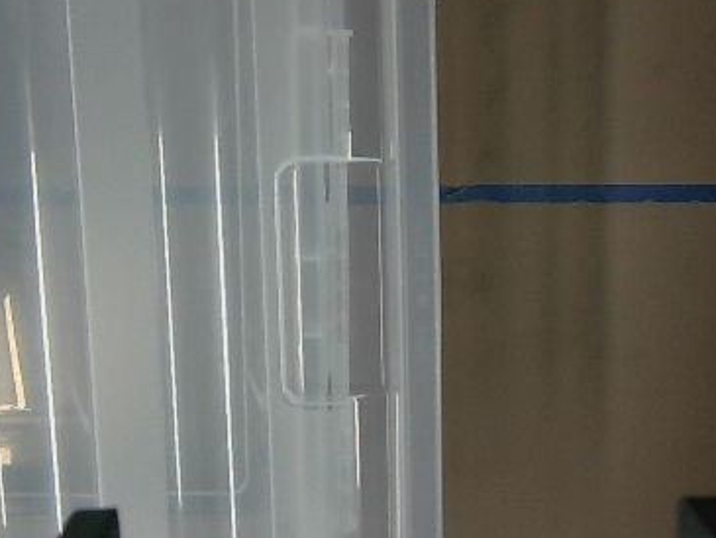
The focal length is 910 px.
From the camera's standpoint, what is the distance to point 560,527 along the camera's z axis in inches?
21.02

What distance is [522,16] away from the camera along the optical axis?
0.468m

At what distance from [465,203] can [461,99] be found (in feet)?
0.182

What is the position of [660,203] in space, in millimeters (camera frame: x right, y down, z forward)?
(162, -36, 494)

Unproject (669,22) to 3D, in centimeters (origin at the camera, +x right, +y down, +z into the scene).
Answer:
(16.2, -12.8, 47.2)

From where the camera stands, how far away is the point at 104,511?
14.2cm

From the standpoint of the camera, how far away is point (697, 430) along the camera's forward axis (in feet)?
1.718

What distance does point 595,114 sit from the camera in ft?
1.580

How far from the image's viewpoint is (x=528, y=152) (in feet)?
1.590

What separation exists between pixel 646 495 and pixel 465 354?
0.436ft

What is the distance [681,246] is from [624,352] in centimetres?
6.6

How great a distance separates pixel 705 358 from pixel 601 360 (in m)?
0.057

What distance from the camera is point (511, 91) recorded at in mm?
477

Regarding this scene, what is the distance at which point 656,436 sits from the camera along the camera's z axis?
1.717ft

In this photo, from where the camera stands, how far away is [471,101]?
1.566 feet

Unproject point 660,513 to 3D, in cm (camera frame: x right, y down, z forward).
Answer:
(17.1, 13.7, 53.4)
